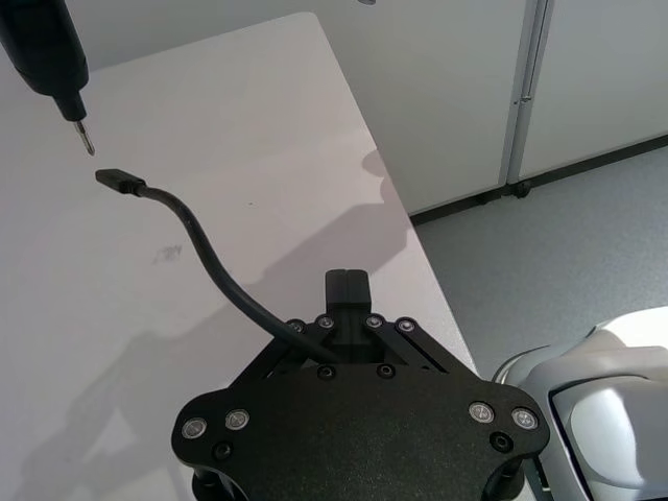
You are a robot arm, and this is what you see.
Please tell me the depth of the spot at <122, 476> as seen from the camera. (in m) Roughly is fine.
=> ~0.26m
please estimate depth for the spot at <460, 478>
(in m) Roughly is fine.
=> ~0.09m
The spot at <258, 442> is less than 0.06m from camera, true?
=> no
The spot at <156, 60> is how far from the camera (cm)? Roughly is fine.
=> ~65cm
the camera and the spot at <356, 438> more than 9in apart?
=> no
